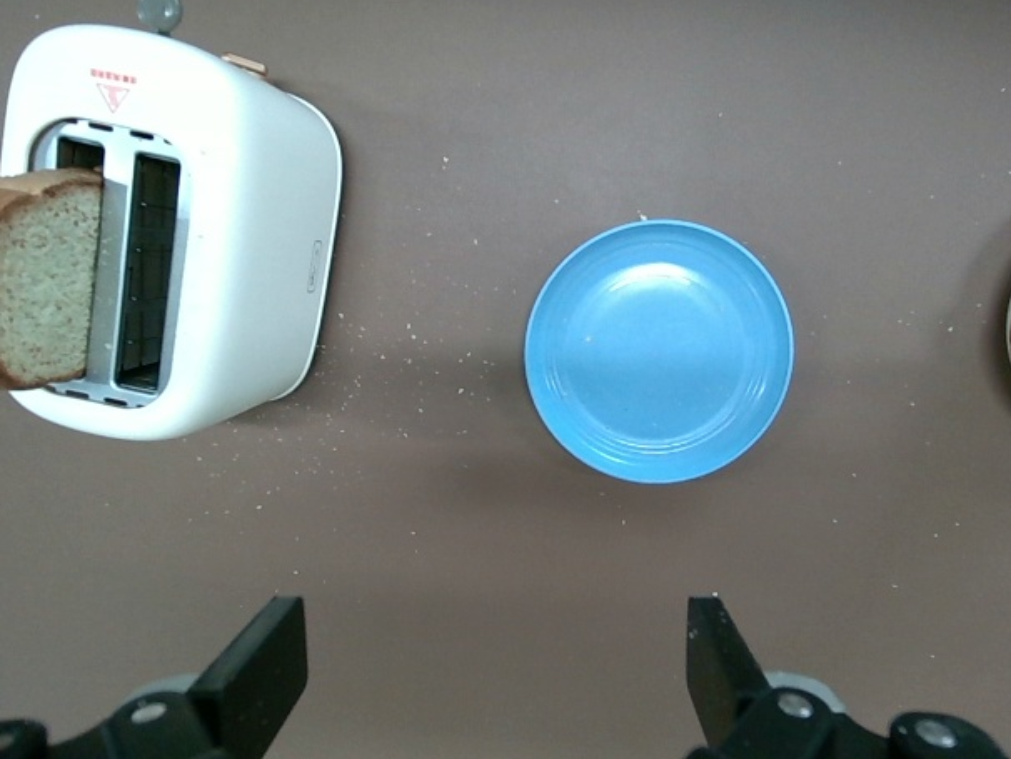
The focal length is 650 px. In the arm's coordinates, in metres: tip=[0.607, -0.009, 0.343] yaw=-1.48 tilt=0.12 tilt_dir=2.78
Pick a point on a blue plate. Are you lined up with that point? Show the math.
Blue plate: pixel (661, 332)
Going straight down, the gripper lands at: (548, 362)
Error right in the picture ≈ 0.087 m
Error up in the picture ≈ 0.021 m
Picture right, in the arm's axes = (cos(yaw), sin(yaw)) = (cos(-1.48), sin(-1.48)) = (0.091, -0.996)
Picture up, in the arm's axes = (-sin(yaw), cos(yaw)) = (0.996, 0.091)
Move = error right · picture right + error up · picture up = 0.087 · (0.091, -0.996) + 0.021 · (0.996, 0.091) = (0.029, -0.085) m
Target = tip + move = (0.607, -0.009) + (0.029, -0.085) = (0.636, -0.094) m
Distance to move = √(0.029² + (-0.085)²) = 0.090 m
Lined up (within 0.02 m)? 0.090 ≥ 0.02, so no
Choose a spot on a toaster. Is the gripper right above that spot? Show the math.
Toaster: pixel (221, 162)
Going straight down, the gripper lands at: (548, 362)
Error right in the picture ≈ -0.162 m
Error up in the picture ≈ 0.136 m
Picture right, in the arm's axes = (cos(yaw), sin(yaw)) = (cos(-1.48), sin(-1.48)) = (0.091, -0.996)
Picture up, in the arm's axes = (-sin(yaw), cos(yaw)) = (0.996, 0.091)
Move = error right · picture right + error up · picture up = -0.162 · (0.091, -0.996) + 0.136 · (0.996, 0.091) = (0.121, 0.174) m
Target = tip + move = (0.607, -0.009) + (0.121, 0.174) = (0.728, 0.165) m
Distance to move = √(0.121² + 0.174²) = 0.212 m
Lined up (within 0.02 m)? 0.212 ≥ 0.02, so no
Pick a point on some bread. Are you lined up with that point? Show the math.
Bread: pixel (50, 207)
Going straight down, the gripper lands at: (548, 362)
Error right in the picture ≈ -0.230 m
Error up in the picture ≈ 0.113 m
Picture right, in the arm's axes = (cos(yaw), sin(yaw)) = (cos(-1.48), sin(-1.48)) = (0.091, -0.996)
Picture up, in the arm's axes = (-sin(yaw), cos(yaw)) = (0.996, 0.091)
Move = error right · picture right + error up · picture up = -0.230 · (0.091, -0.996) + 0.113 · (0.996, 0.091) = (0.092, 0.239) m
Target = tip + move = (0.607, -0.009) + (0.092, 0.239) = (0.699, 0.230) m
Distance to move = √(0.092² + 0.239²) = 0.256 m
Lined up (within 0.02 m)? 0.256 ≥ 0.02, so no
